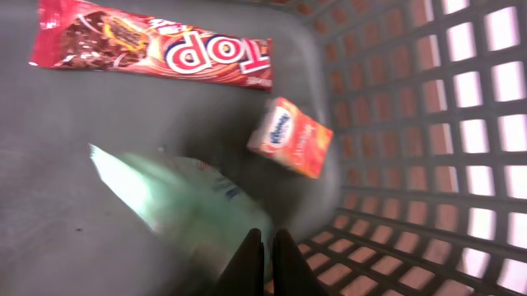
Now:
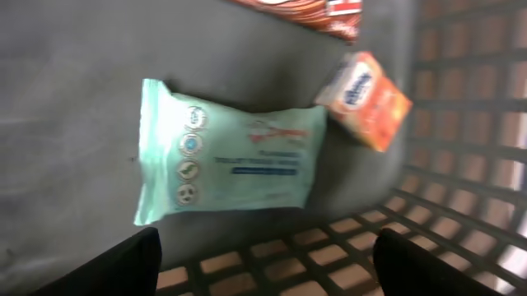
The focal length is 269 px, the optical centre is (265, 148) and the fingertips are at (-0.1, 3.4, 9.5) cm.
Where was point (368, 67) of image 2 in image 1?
[285, 110]
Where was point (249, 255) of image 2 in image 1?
out of view
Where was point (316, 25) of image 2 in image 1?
[235, 83]
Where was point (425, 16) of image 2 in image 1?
[327, 59]
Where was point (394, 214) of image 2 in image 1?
[340, 231]
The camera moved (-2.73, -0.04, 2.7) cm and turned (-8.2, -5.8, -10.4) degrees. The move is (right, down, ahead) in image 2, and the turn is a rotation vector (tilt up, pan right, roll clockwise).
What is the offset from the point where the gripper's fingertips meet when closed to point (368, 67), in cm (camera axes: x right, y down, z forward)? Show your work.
Same point in image 1: (285, 110)
Lens distortion: small
Corrected for the turn = (285, 110) rotated by (8.2, 5.8, 10.4) degrees = (324, 76)
Disparity in x = 324 - 368 = -44 px
Pixels from centre = 324 - 265 = 59 px
Depth = (focal length * move right - pixels from centre * move ahead) / disparity = (269 * (-2.73) - 59 * 2.7) / (-44) = (-734.37 - 159.3) / (-44) = -893.67 / (-44) = 20.3 cm
Right of the camera ~ 7.9 cm
Down from the camera ~ -6.2 cm
Offset = (right, down, depth) - fingertips = (7.9, -6.2, 20.3) - (-0.1, 3.4, 9.5) = (8.0, -9.6, 10.8) cm
Between the fingers? no
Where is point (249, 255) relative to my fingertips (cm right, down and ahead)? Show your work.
Same point in image 1: out of view, so can't triangulate
Estimated depth ~ 18.8 cm
Right of the camera = (x - centre x) * depth / focal length = (249 - 265) * 18.8 / 269 = -1.1 cm
Down from the camera = (y - centre y) * depth / focal length = (255 - 148) * 18.8 / 269 = 7.5 cm
Offset = (right, down, depth) - fingertips = (-1.1, 7.5, 18.8) - (-0.1, 3.4, 9.5) = (-1.0, 4.1, 9.3) cm
Between the fingers? no
